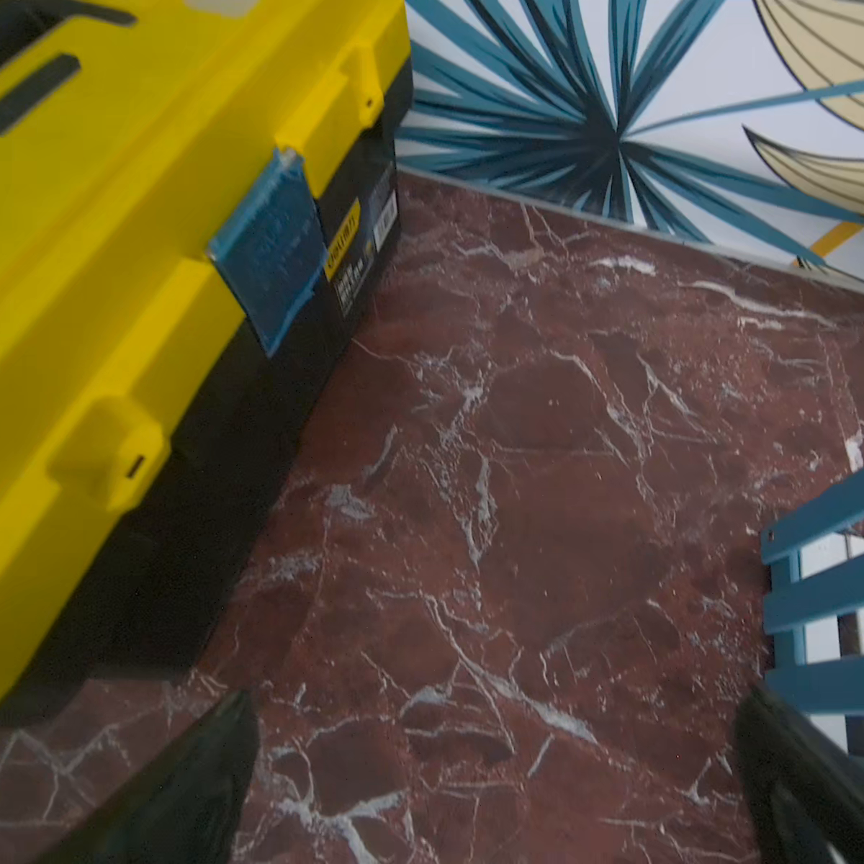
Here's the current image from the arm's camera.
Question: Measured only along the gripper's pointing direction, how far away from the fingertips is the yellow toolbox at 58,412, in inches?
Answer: I'd say 2.6 in.

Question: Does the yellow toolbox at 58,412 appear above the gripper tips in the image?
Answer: Yes.

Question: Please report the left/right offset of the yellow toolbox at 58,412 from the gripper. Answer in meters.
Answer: Best guess: 0.128 m left.

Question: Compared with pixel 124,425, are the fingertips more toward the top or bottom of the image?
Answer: The fingertips are closer to the bottom edge than pixel 124,425.

